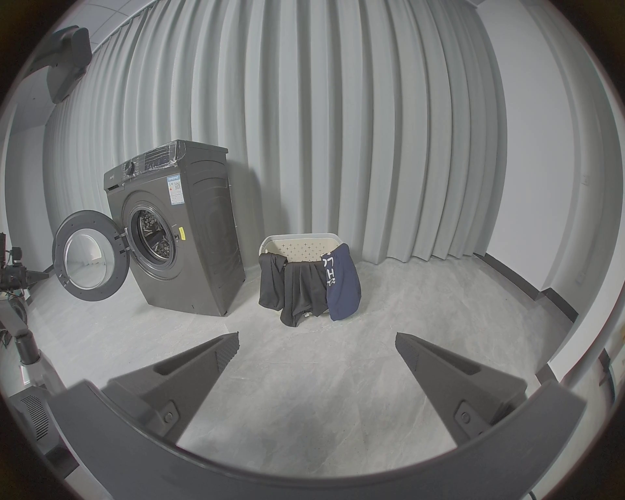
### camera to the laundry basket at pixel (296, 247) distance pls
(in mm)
Looks like 927 mm.

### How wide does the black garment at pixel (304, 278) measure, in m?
Best guess: 0.174 m.

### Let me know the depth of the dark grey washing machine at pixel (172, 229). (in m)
I'd say 0.583 m.

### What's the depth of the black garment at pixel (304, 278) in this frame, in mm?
695 mm.

